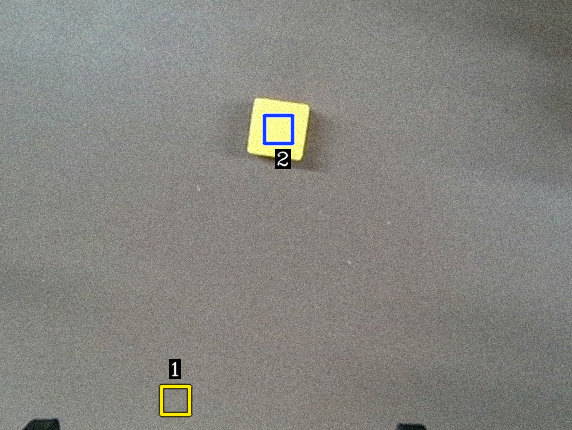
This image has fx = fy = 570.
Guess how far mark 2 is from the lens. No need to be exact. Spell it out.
Fifty-one centimetres
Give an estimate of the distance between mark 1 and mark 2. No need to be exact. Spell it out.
Thirty-one centimetres
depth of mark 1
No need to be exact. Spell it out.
Sixty centimetres
